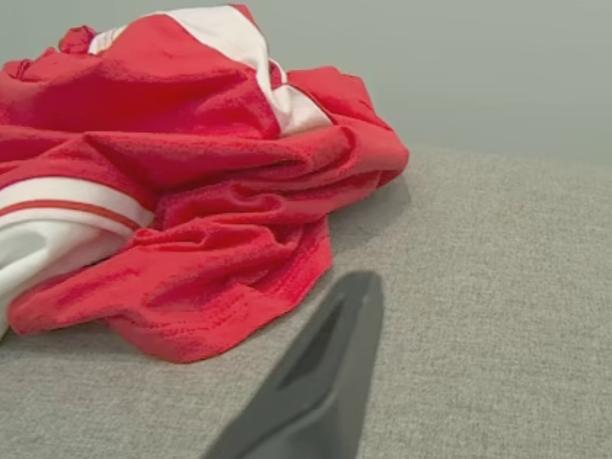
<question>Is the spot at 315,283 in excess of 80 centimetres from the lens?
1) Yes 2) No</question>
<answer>2)</answer>
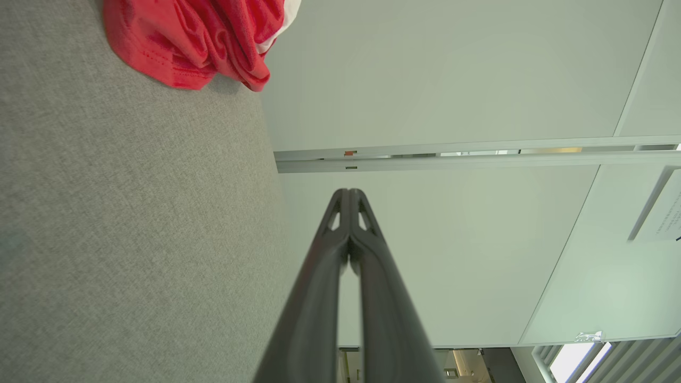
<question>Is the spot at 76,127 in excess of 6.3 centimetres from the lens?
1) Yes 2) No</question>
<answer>1)</answer>
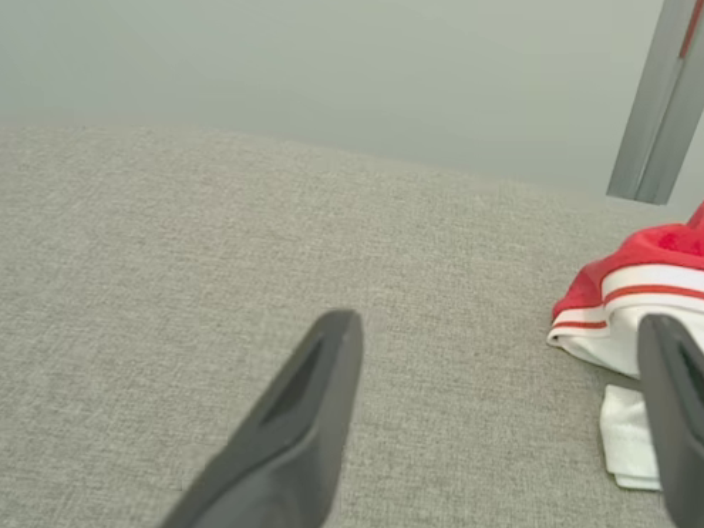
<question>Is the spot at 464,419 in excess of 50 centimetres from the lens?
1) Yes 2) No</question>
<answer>2)</answer>
